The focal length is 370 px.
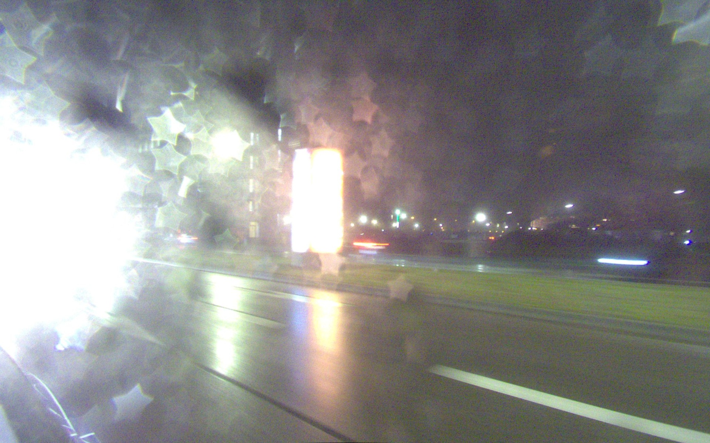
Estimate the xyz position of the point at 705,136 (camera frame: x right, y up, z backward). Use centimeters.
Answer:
(1527, 350, -1581)

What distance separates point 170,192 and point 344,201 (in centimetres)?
6419

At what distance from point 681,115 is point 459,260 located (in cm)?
1177

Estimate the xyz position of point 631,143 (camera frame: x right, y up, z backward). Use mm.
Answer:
(13822, 3647, -18081)

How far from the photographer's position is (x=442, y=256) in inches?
1051

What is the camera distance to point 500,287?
8.33m

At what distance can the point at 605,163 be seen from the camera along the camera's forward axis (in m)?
19.9

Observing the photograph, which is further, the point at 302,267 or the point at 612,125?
the point at 612,125

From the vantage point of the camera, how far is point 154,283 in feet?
34.4

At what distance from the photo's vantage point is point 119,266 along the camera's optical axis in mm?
15226

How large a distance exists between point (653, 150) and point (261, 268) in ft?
61.6

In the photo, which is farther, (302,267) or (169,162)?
(169,162)

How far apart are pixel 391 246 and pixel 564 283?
1063cm

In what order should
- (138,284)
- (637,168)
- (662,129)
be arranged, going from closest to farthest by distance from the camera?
(138,284) < (662,129) < (637,168)

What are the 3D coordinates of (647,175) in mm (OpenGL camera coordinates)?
(14773, 2179, -18284)

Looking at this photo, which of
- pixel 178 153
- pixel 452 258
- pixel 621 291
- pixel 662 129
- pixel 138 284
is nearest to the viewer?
pixel 621 291

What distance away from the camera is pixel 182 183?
64.2 m

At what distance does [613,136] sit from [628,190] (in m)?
2.86

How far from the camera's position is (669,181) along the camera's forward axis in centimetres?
1868

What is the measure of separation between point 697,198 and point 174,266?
72.9 feet

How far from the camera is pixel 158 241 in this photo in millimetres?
61058

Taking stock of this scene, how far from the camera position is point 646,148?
58.6 ft

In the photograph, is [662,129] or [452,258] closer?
[662,129]
